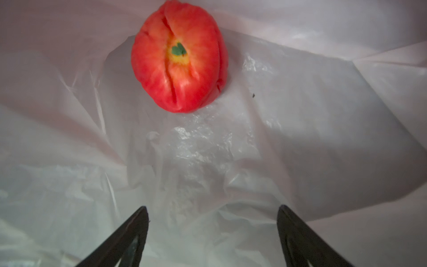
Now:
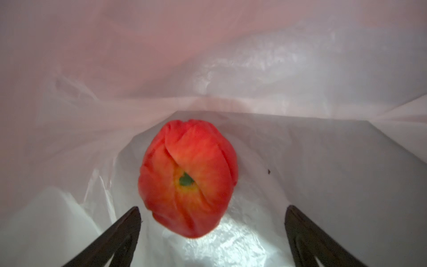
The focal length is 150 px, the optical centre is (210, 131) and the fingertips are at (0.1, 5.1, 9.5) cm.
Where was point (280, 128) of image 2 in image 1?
[272, 56]
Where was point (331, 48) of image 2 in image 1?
out of view
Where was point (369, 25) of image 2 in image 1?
out of view
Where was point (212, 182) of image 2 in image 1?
[202, 57]
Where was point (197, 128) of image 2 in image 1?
[197, 8]
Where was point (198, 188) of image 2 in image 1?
[188, 58]
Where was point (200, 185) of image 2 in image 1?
[191, 55]
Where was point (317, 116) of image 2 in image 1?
[309, 50]
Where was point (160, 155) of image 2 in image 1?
[157, 21]
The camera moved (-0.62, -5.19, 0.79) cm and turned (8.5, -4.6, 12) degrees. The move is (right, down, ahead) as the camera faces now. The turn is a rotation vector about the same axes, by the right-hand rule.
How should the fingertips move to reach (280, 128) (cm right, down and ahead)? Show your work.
Same point in image 1: (272, 56)
Lens distortion: small, but non-square pixels can throw off triangulation
Estimated depth ≈ 13.0 cm
Right of the camera = (x - centre x) · depth / focal length = (280 - 210) · 13.0 / 150 = 6.1 cm
Down from the camera = (y - centre y) · depth / focal length = (128 - 131) · 13.0 / 150 = -0.3 cm
From the fingertips = (right, down, depth) - fingertips = (6.1, -0.3, 13.0) - (0.1, 5.1, 9.5) = (6.0, -5.4, 3.5) cm
If I closed now, would that point be between the fingertips? no
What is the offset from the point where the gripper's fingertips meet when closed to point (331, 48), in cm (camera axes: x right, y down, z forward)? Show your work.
Same point in image 1: out of view, so can't triangulate
Estimated depth ≈ 12.4 cm
Right of the camera ≈ 10.0 cm
Down from the camera ≈ -6.4 cm
From the fingertips = (right, down, depth) - fingertips = (10.0, -6.4, 12.4) - (0.1, 5.1, 9.5) = (9.9, -11.5, 2.9) cm
If I closed now, would that point be between the fingertips? no
